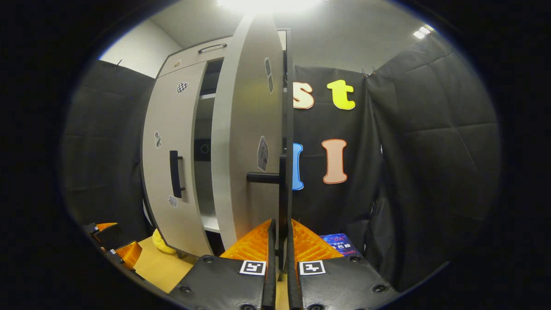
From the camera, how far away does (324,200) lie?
0.878m

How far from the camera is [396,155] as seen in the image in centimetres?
63.2

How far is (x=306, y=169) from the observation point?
895mm

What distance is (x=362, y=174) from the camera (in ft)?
2.780

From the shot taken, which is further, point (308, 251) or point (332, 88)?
point (332, 88)

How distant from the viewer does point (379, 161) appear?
79.9 cm

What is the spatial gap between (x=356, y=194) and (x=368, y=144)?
1.275 feet

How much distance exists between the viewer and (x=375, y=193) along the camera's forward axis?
2.611 ft

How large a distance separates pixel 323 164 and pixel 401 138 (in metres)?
0.514

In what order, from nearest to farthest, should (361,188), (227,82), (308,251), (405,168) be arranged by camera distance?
(308,251), (227,82), (405,168), (361,188)

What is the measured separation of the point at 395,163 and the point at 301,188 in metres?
0.601

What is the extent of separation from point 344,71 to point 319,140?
2.255 ft

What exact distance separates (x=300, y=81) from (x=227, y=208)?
1052 mm

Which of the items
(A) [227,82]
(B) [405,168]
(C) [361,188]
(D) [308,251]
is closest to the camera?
(D) [308,251]

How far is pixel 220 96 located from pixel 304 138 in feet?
2.739

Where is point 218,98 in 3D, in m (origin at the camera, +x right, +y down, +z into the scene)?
(-0.043, -0.048, 0.100)

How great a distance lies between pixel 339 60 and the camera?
888 millimetres

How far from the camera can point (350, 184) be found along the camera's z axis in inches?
33.94

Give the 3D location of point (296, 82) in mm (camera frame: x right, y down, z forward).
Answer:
(144, -576, 915)

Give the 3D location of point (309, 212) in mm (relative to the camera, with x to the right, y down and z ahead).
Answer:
(218, 425, 884)

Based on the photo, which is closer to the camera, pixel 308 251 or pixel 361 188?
pixel 308 251

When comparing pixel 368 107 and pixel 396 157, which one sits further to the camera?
pixel 368 107

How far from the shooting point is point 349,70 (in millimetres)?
881
